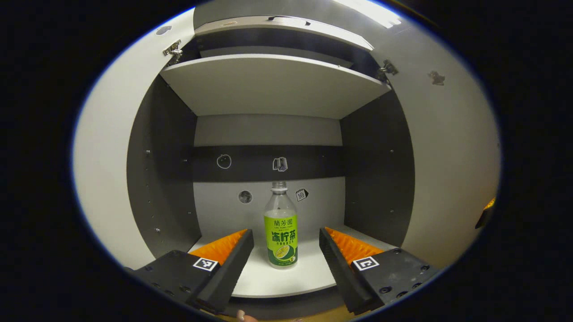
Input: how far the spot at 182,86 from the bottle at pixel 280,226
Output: Around 15.2 in, point to point.
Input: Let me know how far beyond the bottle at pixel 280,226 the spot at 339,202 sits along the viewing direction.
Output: Roughly 9.1 in.
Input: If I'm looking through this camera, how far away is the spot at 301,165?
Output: Somewhere near 17.2 in.
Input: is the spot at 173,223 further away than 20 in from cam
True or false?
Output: false
